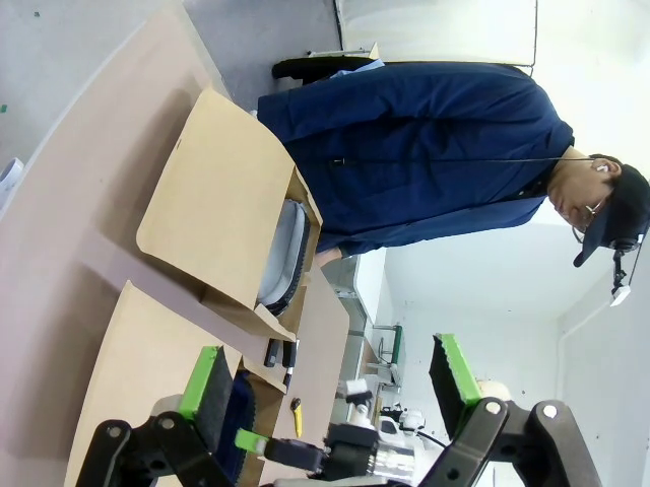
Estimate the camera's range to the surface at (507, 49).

The surface at (507, 49) sits 2806mm from the camera.

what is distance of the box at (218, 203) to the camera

The box at (218, 203) has a depth from the camera of 420mm.

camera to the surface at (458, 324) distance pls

Along the camera's viewing axis, the surface at (458, 324) is 3878mm out.

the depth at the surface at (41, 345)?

The camera sees the surface at (41, 345) at a depth of 257mm.

